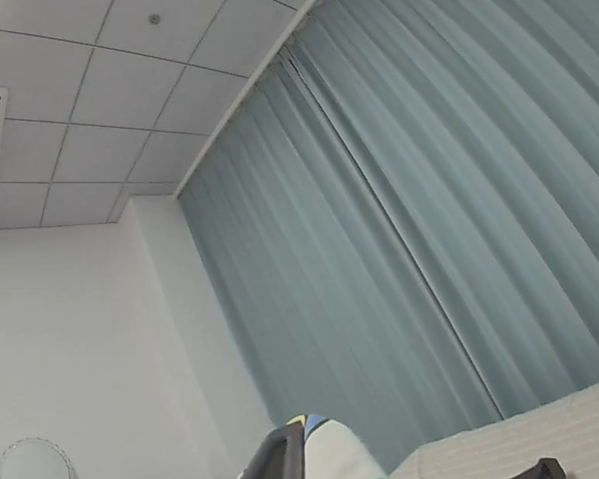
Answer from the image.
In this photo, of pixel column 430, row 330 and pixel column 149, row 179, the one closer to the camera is pixel column 430, row 330.
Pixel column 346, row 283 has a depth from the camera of 2.35 m.
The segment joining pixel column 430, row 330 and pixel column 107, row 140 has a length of 2.40 m.
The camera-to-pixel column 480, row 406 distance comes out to 1.82 m.
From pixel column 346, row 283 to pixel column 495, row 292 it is 0.87 m.
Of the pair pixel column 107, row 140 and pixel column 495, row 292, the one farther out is pixel column 107, row 140.
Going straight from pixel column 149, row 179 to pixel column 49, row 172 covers 0.84 m.
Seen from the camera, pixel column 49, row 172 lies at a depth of 2.57 m.
